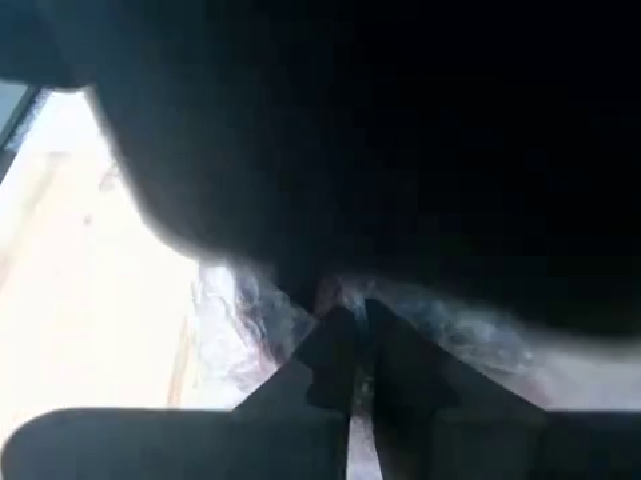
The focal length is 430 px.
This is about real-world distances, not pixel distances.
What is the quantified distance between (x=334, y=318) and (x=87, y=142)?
218 millimetres

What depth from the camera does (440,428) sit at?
56mm

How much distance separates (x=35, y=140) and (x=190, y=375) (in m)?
0.17

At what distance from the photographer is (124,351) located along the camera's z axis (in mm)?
185

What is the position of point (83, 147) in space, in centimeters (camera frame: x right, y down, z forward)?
(-13.5, -5.3, 24.2)

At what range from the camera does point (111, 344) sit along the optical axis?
18.7cm

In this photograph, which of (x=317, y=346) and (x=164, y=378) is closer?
(x=317, y=346)

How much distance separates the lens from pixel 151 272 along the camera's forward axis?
0.20 meters

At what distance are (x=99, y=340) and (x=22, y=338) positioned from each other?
1.42 inches

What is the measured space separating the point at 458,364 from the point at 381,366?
1.6 cm

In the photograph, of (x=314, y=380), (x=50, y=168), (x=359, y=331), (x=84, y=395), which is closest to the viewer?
(x=314, y=380)

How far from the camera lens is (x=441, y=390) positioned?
0.203ft

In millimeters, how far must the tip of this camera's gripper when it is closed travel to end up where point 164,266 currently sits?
127

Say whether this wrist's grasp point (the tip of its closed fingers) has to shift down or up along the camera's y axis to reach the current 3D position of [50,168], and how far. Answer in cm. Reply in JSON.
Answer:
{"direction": "up", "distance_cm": 5.9}

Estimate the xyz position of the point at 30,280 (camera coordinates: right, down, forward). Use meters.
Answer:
(-0.139, 0.020, 0.203)

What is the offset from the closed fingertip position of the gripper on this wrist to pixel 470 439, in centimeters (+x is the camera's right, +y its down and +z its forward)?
(0.8, 0.3, -6.1)

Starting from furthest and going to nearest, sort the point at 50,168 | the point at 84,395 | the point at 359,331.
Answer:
the point at 50,168
the point at 84,395
the point at 359,331

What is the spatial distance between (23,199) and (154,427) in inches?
9.62

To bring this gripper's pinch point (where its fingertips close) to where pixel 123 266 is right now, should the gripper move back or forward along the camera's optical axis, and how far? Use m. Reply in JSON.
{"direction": "forward", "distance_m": 0.096}

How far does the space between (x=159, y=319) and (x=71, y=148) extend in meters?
0.12

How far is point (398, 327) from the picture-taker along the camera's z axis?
8.6 centimetres

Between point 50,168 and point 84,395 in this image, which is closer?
point 84,395

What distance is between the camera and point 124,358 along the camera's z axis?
0.604 ft

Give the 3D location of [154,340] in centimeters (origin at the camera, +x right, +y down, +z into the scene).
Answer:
(-7.3, 4.4, 18.7)

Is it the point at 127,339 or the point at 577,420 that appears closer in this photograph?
the point at 577,420

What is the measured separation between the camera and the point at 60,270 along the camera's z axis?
0.672 ft

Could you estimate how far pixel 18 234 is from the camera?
216 millimetres
